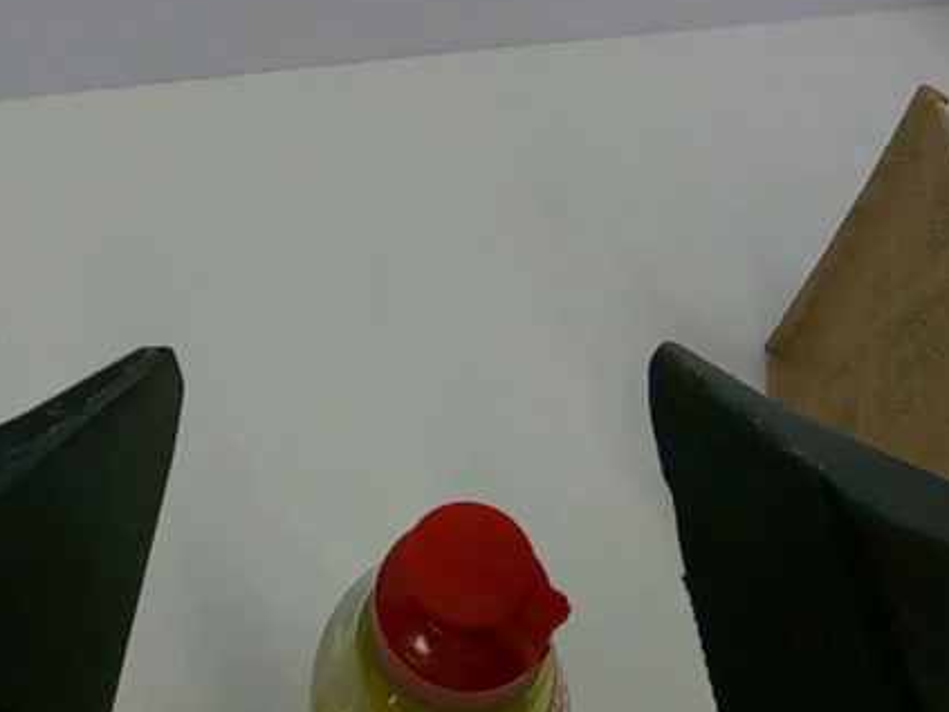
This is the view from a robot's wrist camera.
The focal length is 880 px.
> The red cap - right of the hand or not?
yes
> How far into the scene is the red cap, counting from the camera (centimetres)?
13.7 cm
